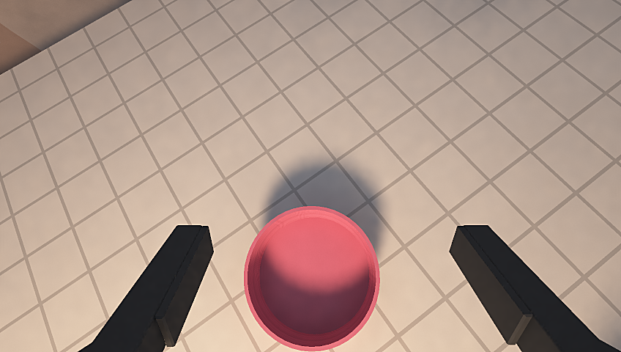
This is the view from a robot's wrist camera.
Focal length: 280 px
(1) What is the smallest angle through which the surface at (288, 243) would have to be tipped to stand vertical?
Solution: 90 degrees.
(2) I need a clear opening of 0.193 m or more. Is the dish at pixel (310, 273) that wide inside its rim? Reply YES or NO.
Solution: NO.
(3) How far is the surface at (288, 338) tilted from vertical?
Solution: 3 degrees.
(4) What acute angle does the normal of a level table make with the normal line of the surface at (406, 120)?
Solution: 0 degrees.
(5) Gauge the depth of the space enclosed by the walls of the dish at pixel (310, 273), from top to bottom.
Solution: 0.031 m.
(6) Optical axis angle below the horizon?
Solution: 72 degrees.
